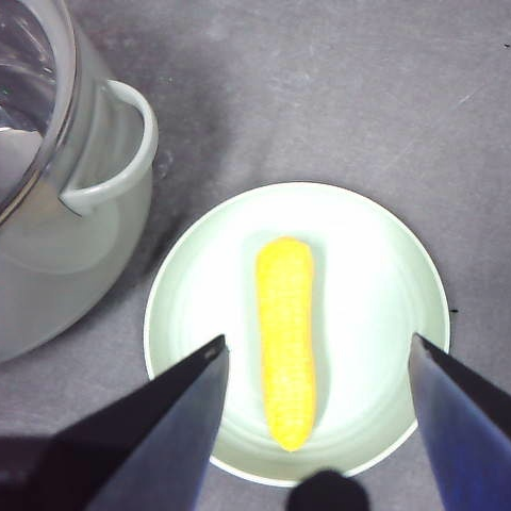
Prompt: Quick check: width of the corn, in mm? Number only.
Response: 32

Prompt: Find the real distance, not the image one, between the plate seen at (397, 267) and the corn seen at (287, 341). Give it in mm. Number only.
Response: 99

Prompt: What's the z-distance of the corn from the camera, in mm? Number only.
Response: 299

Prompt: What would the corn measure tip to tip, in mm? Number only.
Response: 135

